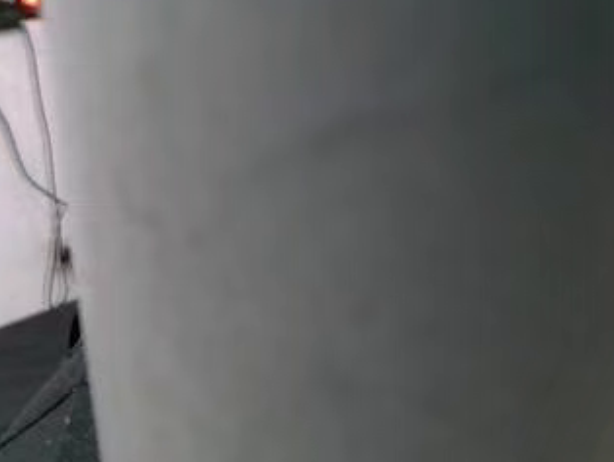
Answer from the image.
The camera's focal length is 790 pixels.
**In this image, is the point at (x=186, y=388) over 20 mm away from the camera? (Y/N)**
Y

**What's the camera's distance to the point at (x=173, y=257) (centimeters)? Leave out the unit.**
5.0

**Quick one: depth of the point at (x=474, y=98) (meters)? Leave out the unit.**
0.042

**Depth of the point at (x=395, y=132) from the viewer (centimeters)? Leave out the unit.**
4.3

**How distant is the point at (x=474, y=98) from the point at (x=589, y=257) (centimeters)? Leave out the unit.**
1.1

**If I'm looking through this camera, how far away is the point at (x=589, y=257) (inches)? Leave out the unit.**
1.8

